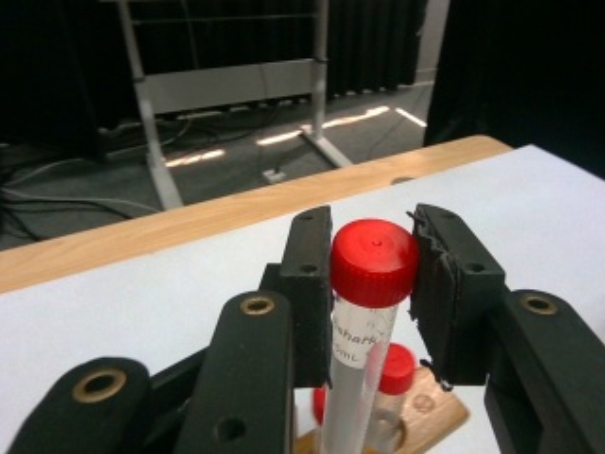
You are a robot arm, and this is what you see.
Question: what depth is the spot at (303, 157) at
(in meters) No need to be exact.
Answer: 1.9

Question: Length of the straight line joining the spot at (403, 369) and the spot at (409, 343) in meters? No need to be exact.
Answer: 0.2

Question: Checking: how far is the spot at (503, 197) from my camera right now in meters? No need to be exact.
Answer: 0.5

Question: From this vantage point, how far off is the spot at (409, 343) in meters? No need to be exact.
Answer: 0.3

